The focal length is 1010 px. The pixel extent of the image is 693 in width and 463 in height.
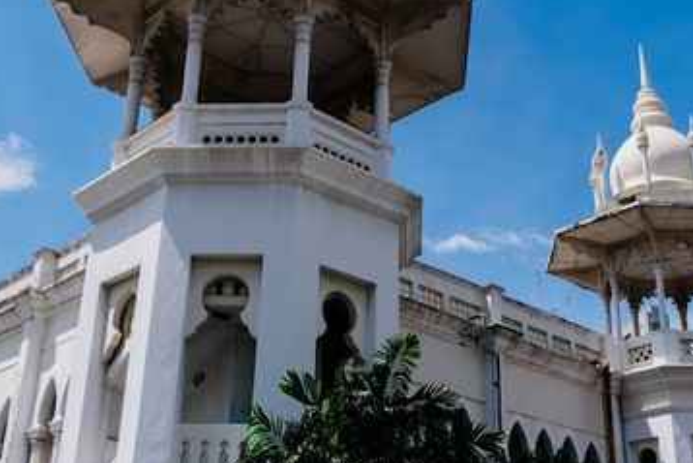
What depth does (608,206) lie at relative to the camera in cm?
2722

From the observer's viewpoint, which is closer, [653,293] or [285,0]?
[285,0]

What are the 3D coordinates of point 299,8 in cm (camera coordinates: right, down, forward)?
(-81, -395, 1813)

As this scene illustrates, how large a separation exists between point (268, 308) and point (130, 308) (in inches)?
121

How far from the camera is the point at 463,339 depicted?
885 inches

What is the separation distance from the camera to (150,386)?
612 inches

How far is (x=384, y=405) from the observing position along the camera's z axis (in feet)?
47.1

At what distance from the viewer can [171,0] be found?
19283mm

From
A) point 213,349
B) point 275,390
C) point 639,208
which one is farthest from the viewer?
point 639,208

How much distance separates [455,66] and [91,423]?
1012 centimetres

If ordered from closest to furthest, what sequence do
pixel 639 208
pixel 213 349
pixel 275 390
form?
pixel 275 390 < pixel 213 349 < pixel 639 208

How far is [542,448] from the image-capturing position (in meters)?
23.2

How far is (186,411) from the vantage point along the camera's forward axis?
17694 millimetres

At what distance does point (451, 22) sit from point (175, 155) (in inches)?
254

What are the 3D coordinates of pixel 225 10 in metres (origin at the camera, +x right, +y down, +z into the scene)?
(-2.23, -4.14, 19.32)

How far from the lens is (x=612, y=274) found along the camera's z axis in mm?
26939

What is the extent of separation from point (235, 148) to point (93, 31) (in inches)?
243

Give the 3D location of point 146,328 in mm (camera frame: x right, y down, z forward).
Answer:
(-3060, 1494, 16058)

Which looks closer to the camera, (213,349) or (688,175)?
(213,349)

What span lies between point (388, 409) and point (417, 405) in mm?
516

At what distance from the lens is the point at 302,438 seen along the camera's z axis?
46.0ft

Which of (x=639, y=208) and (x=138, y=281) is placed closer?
(x=138, y=281)

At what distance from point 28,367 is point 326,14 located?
9.61 metres
